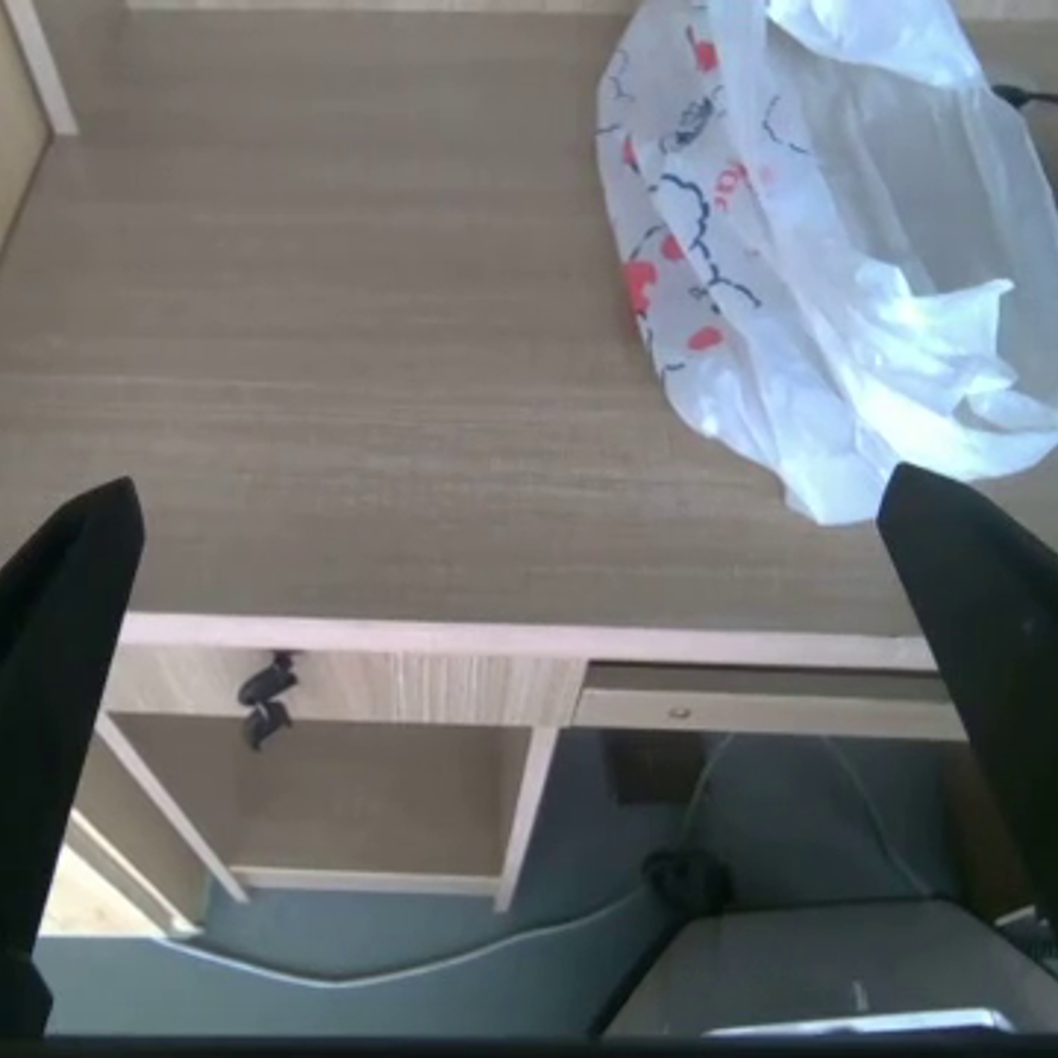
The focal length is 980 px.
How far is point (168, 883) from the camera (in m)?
0.862
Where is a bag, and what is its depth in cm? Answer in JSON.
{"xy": [830, 265], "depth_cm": 34.8}
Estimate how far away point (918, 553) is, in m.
0.119
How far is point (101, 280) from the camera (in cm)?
50.0
